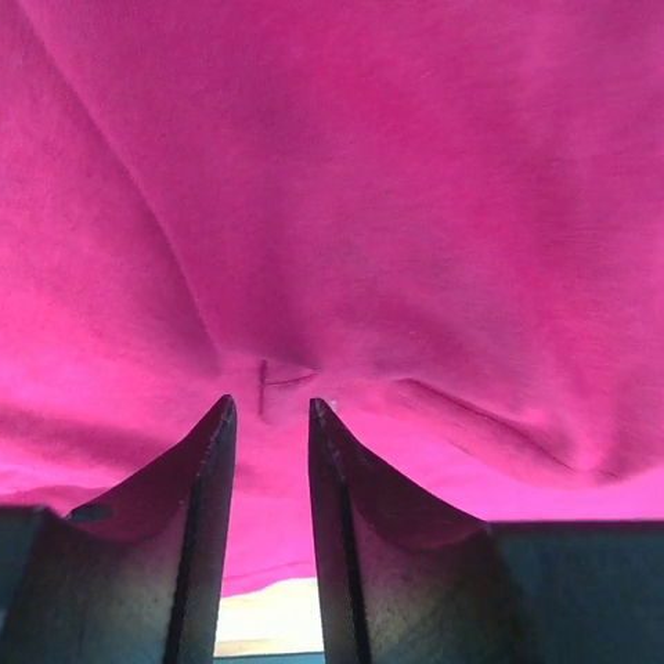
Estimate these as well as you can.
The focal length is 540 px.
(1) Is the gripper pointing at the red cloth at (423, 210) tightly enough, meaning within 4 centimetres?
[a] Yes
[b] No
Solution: b
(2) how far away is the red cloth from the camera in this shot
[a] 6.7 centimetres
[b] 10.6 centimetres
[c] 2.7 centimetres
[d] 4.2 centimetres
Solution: b
